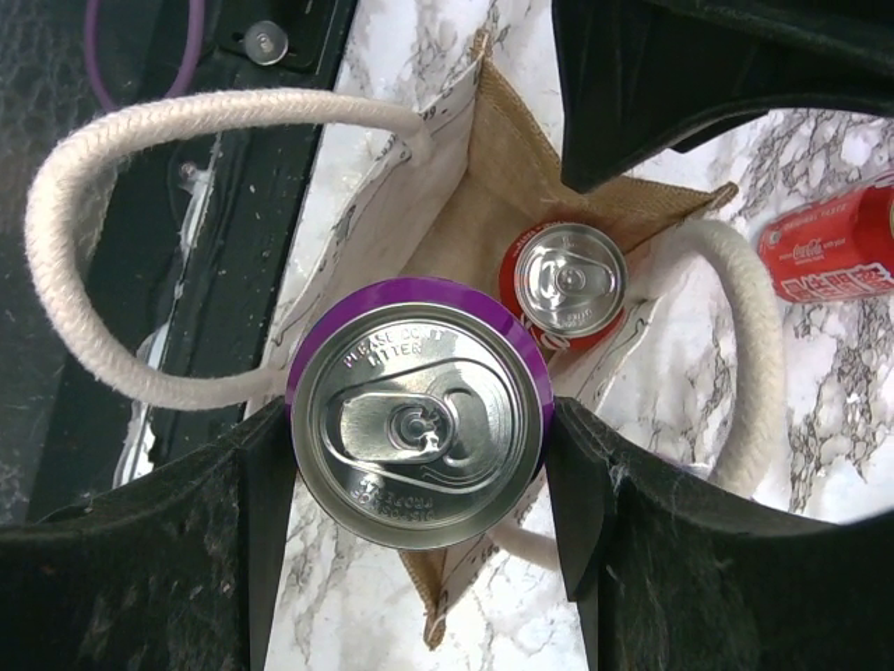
check: width of the purple can at pixel [421, 392] < 84 millimeters?
Yes
How far would I have to move to get from the red cola can at pixel [563, 271] to the purple can at pixel [421, 392] in a straight line? Reply in plain English.
Roughly 159 millimeters.
Is the red cola can at pixel [563, 271] or is the purple can at pixel [421, 392] the farther one from the camera? Reply in plain English.
The red cola can is further.
In this picture, how far from the camera is the canvas bag at pixel [444, 217]? Reply in plain English.
Roughly 370 millimeters.
